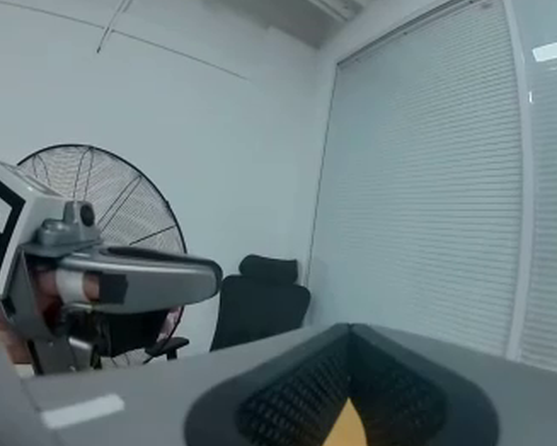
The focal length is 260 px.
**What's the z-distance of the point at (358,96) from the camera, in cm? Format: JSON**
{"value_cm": 130.7}

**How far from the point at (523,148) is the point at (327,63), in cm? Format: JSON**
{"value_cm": 150.3}

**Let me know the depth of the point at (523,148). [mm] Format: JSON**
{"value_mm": 528}

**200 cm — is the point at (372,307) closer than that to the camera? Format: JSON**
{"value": true}

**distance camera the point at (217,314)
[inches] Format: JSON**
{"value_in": 62.2}

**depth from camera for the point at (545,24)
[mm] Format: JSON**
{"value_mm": 414}

